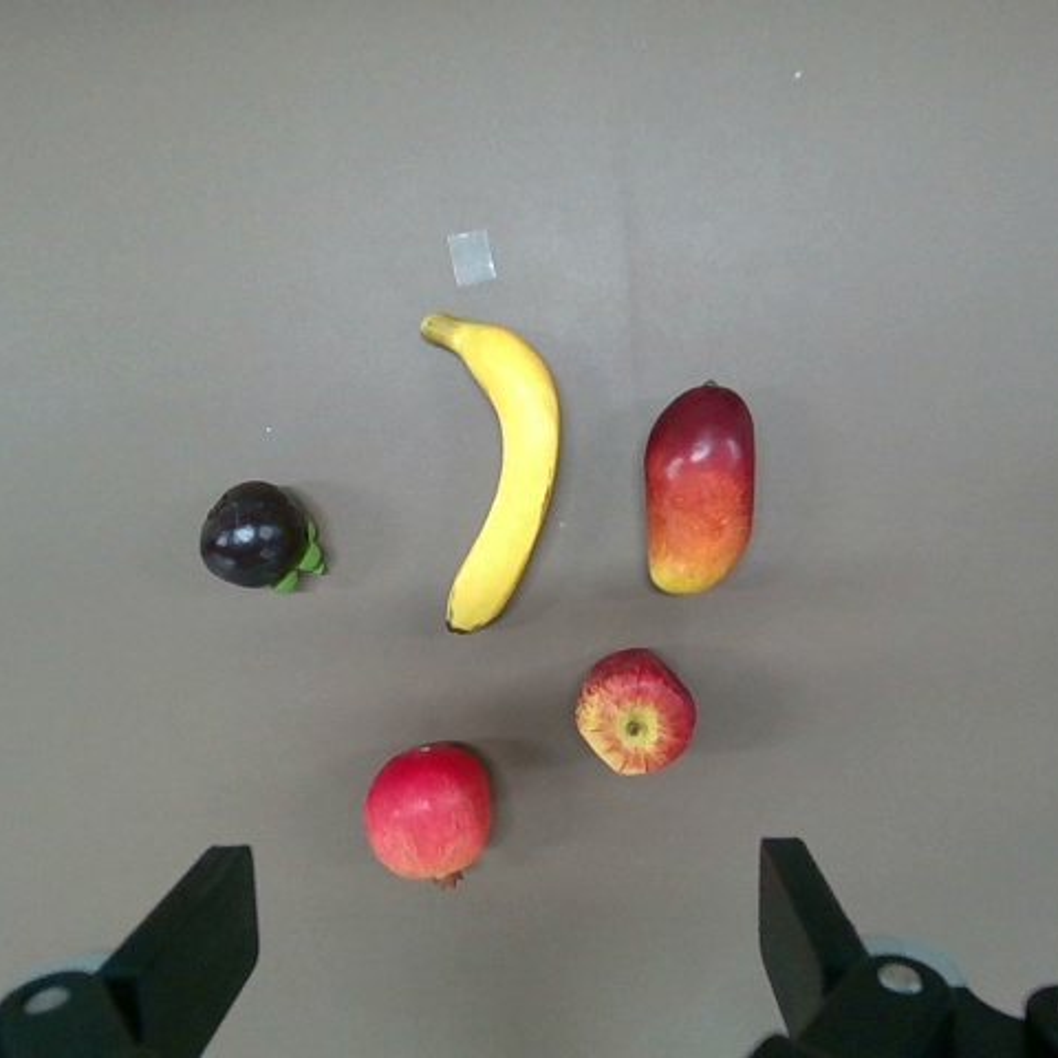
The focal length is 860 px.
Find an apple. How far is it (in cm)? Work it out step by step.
Pixel: (635, 715)
Endpoints: (590, 667), (677, 755)
Size in the image = sqrt((677 - 590)^2 + (755 - 667)^2) = 124 px
Physical size ≈ 7.1 cm
Distance from the camera = focal length * physical size / size in the image = 860 * 7.1 / 124 = 49.2 cm
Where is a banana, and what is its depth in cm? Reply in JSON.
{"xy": [508, 369], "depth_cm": 48.7}
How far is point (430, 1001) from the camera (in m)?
0.585
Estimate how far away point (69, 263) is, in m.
0.515
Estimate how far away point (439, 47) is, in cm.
48.9
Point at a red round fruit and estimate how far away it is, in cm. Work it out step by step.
Pixel: (430, 799)
Endpoints: (427, 746), (427, 878)
Size in the image = 878 - 746 = 132 px
Physical size ≈ 7.6 cm
Distance from the camera = focal length * physical size / size in the image = 860 * 7.6 / 132 = 49.5 cm
